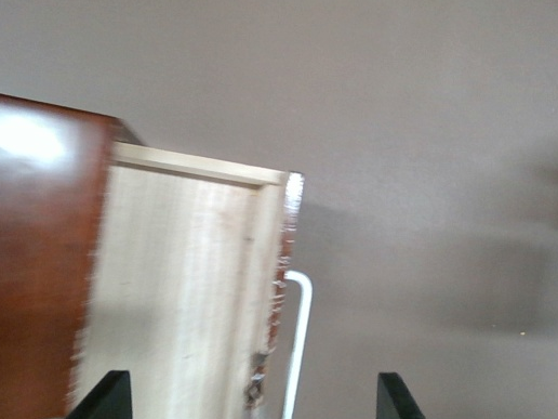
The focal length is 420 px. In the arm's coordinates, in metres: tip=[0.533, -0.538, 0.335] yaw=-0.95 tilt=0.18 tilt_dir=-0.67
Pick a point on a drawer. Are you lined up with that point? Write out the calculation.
Drawer: pixel (185, 306)
Spot straight below the gripper: (229, 300)
Gap right in the picture ≈ -0.037 m
Gap up in the picture ≈ -0.004 m
Picture right, in the arm's axes = (cos(yaw), sin(yaw)) = (cos(-0.95), sin(-0.95)) = (0.582, -0.813)
Picture up, in the arm's axes = (-sin(yaw), cos(yaw)) = (0.813, 0.582)
Move = gap right × picture right + gap up × picture up = -0.037 × (0.582, -0.813) + (-0.004) × (0.813, 0.582) = (-0.025, 0.028) m
New position = tip + move = (0.533, -0.538) + (-0.025, 0.028) = (0.508, -0.510) m
Length of the move = √((-0.025)² + 0.028²) = 0.038 m
Lined up (within 0.02 m)? 0.038 ≥ 0.02, so no
